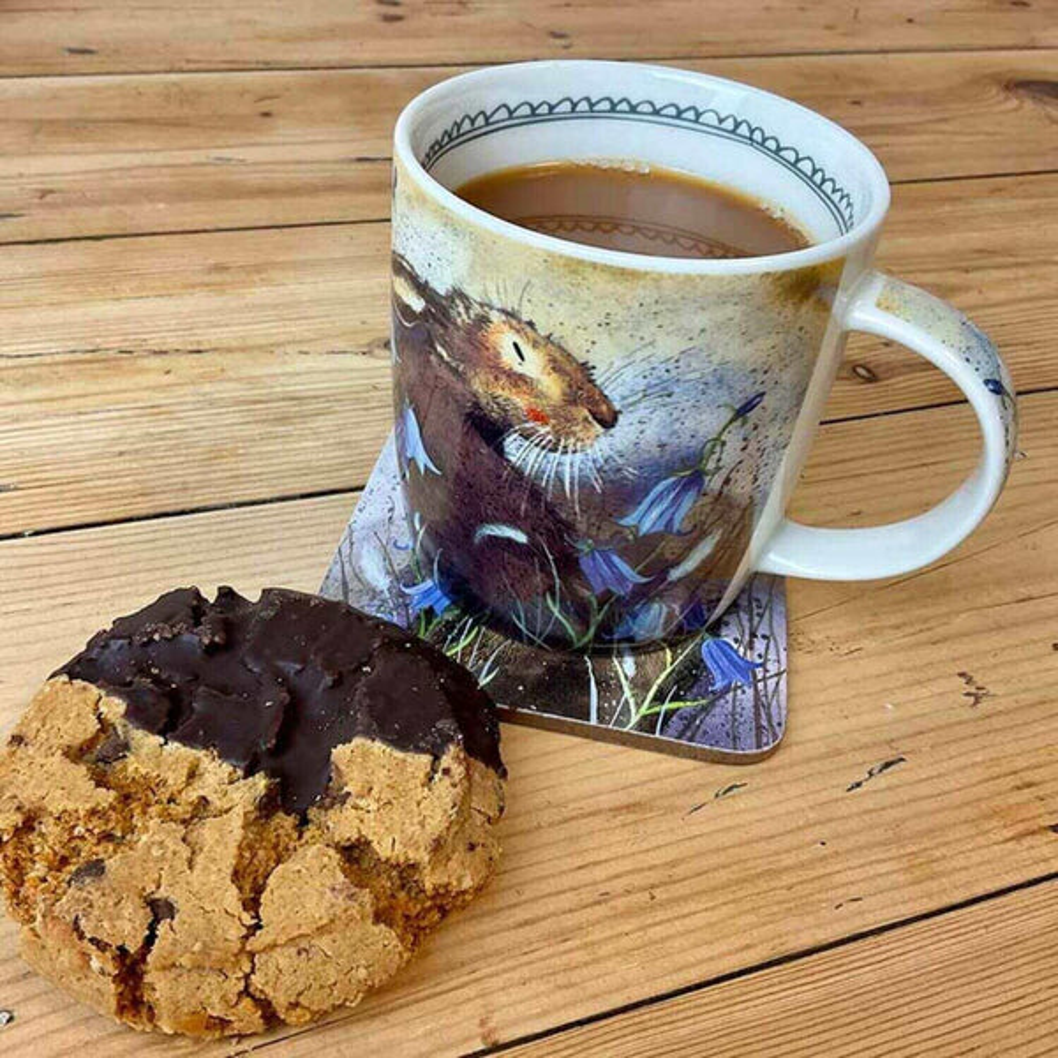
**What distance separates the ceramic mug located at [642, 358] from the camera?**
~0.292 meters

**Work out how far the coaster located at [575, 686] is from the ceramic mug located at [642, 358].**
~0.074 meters

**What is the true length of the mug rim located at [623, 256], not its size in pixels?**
~0.080 meters

